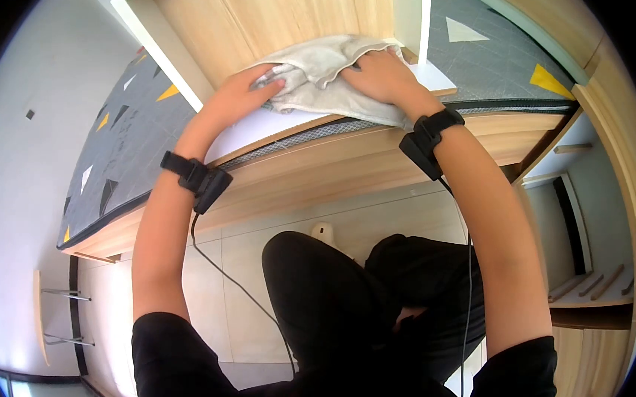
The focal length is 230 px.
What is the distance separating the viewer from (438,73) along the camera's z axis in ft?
0.96

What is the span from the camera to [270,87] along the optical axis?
0.29 meters

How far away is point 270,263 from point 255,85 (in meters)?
0.34

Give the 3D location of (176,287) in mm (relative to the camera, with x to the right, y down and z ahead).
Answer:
(-174, 105, 227)

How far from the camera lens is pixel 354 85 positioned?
0.917 feet

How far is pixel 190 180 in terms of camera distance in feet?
0.80

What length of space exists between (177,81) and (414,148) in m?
0.32

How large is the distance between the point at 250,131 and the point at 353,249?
0.52m

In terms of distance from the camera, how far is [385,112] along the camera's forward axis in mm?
282

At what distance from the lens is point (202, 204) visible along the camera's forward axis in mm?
287

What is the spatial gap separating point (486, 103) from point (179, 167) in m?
0.44

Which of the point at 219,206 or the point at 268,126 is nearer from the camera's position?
the point at 268,126

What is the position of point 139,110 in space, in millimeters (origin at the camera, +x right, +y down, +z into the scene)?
(-591, -319, 556)

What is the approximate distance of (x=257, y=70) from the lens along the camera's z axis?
28.1 centimetres

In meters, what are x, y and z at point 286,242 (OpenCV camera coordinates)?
(-0.066, 0.091, 0.466)

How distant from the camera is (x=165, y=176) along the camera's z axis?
0.22 meters

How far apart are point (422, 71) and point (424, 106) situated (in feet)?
0.48

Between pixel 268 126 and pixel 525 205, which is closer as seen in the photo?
pixel 268 126

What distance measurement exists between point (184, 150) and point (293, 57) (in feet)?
0.64

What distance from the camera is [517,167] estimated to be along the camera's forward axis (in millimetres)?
519
